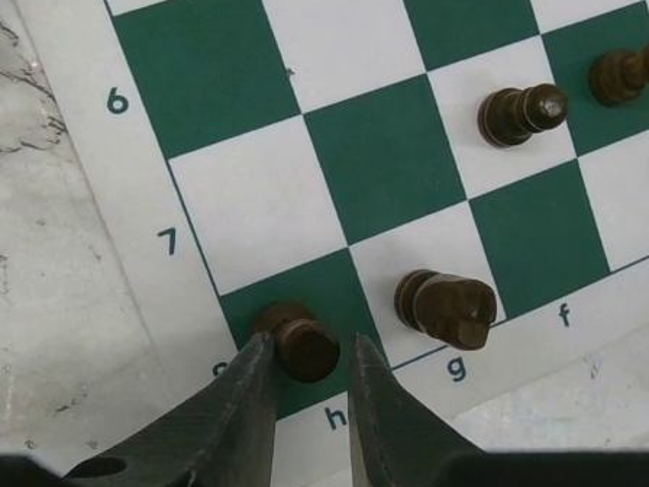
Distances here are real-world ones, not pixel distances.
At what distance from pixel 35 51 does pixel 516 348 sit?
0.150m

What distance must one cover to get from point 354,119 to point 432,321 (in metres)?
0.058

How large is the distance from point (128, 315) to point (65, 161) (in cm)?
4.1

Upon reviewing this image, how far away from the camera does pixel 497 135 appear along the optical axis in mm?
173

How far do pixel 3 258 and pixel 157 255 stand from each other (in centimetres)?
3.6

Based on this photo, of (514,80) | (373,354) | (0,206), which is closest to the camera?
(373,354)

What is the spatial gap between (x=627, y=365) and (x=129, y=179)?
0.157m

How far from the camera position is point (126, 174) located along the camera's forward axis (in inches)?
6.25

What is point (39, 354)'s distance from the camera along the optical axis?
157 mm

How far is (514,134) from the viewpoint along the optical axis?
0.170 metres

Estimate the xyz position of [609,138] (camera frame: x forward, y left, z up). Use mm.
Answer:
(186, -85, 31)

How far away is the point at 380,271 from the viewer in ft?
0.566

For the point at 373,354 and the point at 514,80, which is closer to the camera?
the point at 373,354

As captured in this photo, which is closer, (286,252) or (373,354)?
(373,354)

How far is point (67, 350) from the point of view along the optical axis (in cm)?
15.8

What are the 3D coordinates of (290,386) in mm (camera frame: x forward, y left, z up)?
(168, 9, -38)

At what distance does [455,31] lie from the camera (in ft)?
0.574

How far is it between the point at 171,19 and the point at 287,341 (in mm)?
85

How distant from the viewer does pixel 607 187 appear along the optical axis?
186 mm

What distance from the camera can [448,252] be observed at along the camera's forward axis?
176 millimetres

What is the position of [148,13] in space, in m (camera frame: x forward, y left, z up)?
(0.159, 0.044, 0.057)

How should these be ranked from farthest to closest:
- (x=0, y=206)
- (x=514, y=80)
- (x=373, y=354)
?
(x=514, y=80) → (x=0, y=206) → (x=373, y=354)

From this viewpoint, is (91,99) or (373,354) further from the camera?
(91,99)
